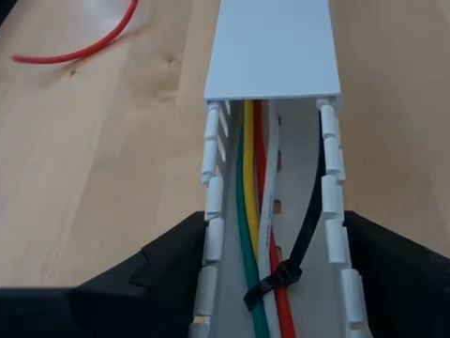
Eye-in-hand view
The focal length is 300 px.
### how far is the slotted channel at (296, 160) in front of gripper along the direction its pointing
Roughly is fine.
5 centimetres

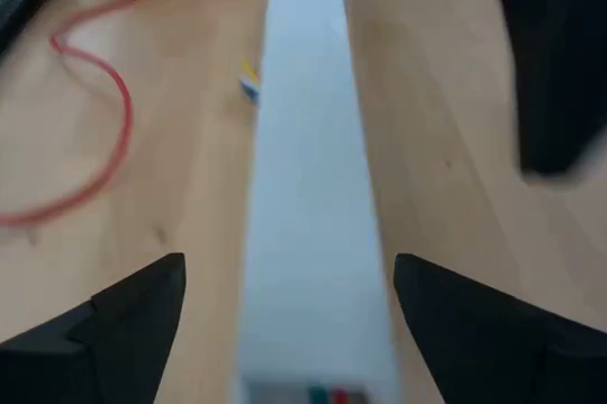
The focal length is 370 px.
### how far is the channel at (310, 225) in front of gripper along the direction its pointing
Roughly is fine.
4 centimetres

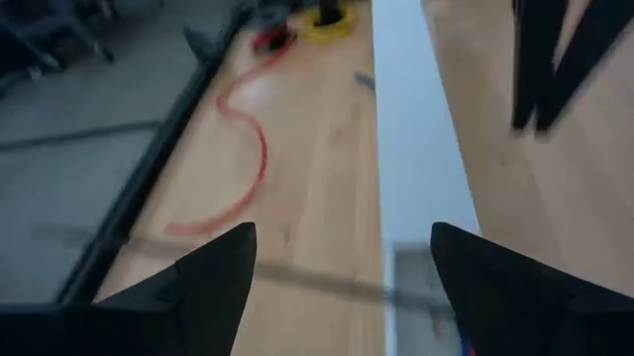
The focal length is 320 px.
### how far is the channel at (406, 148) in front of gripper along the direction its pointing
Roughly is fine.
11 centimetres

